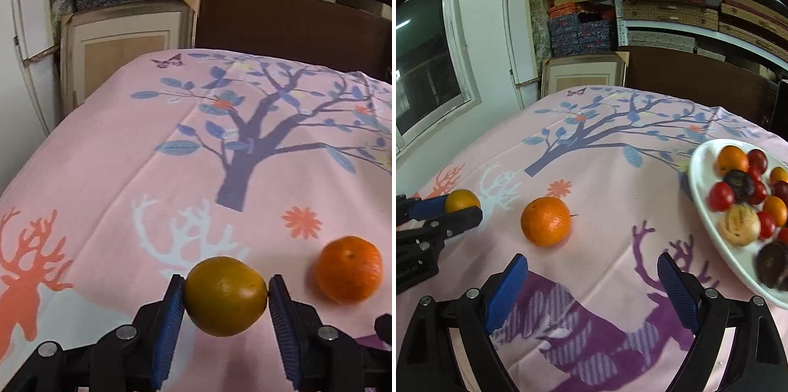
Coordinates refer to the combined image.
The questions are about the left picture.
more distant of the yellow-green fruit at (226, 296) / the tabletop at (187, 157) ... tabletop
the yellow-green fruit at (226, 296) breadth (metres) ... 0.037
